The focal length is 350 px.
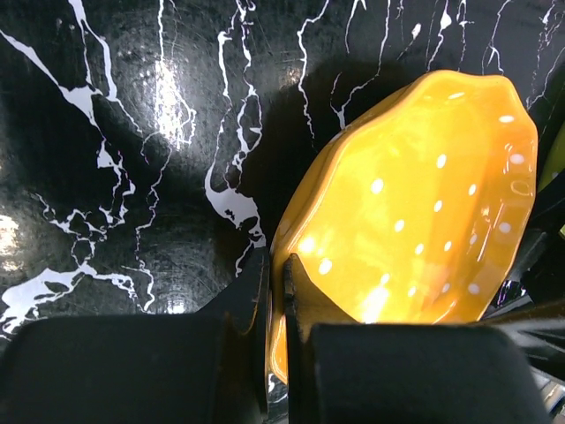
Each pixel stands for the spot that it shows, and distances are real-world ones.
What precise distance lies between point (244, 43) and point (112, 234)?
87 mm

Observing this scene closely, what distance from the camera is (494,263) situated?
0.239 metres

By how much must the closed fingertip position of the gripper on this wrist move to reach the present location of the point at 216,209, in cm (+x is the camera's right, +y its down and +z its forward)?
(-2.7, -2.2, 0.1)

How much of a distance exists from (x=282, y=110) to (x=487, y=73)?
14.7 centimetres

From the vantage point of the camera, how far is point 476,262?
0.802 ft

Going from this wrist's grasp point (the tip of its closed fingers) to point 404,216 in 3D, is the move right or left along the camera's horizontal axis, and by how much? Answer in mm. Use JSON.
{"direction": "right", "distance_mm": 70}

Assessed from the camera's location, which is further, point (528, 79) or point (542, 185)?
point (542, 185)

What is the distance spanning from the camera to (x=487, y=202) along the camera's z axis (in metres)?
0.227

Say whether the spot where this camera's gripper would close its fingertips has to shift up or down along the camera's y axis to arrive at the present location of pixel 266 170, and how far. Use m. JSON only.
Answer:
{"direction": "up", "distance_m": 0.039}

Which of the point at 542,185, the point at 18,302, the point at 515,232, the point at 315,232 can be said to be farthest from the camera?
the point at 542,185

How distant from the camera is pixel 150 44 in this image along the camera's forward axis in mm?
111

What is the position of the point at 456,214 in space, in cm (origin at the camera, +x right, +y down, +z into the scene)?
(11.2, -0.1, 22.1)

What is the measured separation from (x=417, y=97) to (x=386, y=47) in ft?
0.125

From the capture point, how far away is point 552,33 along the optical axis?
0.226 meters

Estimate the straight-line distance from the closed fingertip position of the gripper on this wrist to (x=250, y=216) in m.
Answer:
0.026

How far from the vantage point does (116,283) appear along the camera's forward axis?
0.140m

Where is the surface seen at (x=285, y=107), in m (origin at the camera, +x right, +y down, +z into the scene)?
(0.001, -0.046, 0.146)

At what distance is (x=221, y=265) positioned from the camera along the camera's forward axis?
0.537 feet

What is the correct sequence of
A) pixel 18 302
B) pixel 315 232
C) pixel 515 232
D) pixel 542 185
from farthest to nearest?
pixel 542 185 > pixel 515 232 > pixel 315 232 > pixel 18 302

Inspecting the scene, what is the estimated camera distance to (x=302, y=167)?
0.540 ft

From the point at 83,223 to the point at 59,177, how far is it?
1.9cm

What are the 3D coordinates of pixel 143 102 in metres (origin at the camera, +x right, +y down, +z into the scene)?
(-0.048, -0.038, 0.117)

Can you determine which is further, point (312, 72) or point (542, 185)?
point (542, 185)

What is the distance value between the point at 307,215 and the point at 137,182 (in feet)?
0.210

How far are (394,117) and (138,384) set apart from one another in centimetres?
13.0

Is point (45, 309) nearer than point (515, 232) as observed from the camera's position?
Yes

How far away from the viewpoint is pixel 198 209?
0.476 feet
